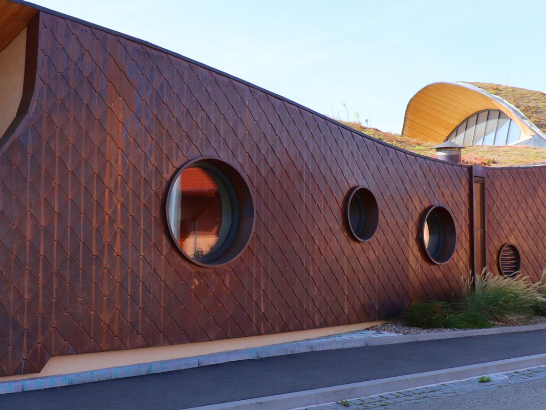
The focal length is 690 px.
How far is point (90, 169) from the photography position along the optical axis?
804 centimetres

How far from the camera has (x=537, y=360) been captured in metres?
8.54

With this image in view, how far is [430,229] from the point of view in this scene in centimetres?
1305

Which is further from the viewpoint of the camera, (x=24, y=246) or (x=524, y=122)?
(x=524, y=122)

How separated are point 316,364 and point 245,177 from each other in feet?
9.04

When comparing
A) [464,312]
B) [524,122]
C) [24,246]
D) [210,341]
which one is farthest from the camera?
[524,122]

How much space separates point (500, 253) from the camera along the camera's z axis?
44.4ft

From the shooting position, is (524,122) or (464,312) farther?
(524,122)

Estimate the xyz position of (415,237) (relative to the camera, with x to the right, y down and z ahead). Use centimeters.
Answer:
(256, 58, 1223)

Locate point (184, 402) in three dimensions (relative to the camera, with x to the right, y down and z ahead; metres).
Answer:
(-0.78, 1.77, 6.35)

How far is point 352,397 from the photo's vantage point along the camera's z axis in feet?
22.4

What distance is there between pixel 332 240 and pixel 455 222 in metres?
3.30

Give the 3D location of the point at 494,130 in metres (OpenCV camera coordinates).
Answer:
(10.82, -3.66, 33.04)

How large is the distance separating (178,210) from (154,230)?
22.7 inches

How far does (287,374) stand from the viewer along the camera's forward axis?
7.73m

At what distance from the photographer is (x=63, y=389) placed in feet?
23.5

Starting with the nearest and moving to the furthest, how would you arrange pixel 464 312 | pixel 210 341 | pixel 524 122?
pixel 210 341 < pixel 464 312 < pixel 524 122

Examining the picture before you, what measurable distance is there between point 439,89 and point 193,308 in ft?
97.1

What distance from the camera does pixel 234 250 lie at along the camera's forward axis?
952cm

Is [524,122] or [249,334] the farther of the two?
[524,122]

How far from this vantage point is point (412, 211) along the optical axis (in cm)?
1225

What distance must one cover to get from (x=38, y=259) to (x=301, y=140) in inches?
173

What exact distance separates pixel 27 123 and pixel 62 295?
184 centimetres
